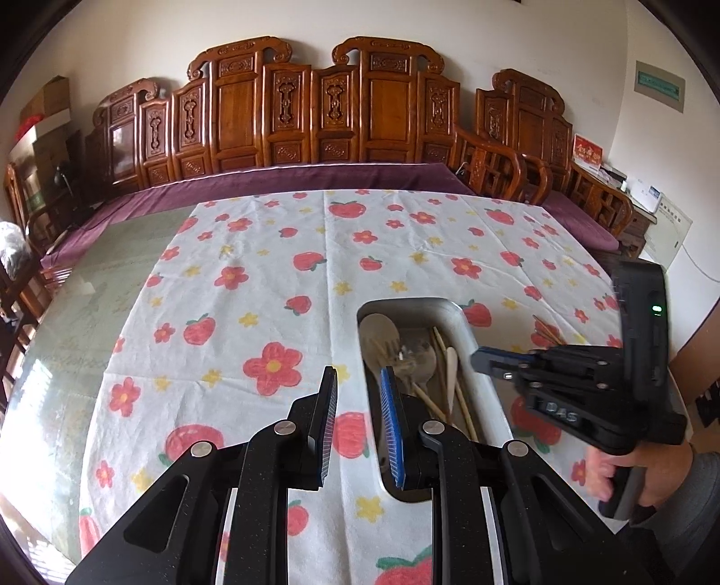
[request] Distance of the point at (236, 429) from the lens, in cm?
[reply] approximately 24.4 centimeters
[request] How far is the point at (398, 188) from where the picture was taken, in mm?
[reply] approximately 918 millimeters
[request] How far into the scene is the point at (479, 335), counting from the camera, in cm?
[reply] approximately 34.6 centimeters
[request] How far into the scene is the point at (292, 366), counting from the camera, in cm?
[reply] approximately 30.3 centimeters
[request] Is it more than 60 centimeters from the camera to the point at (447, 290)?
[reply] no
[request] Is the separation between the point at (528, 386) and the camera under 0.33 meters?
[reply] yes
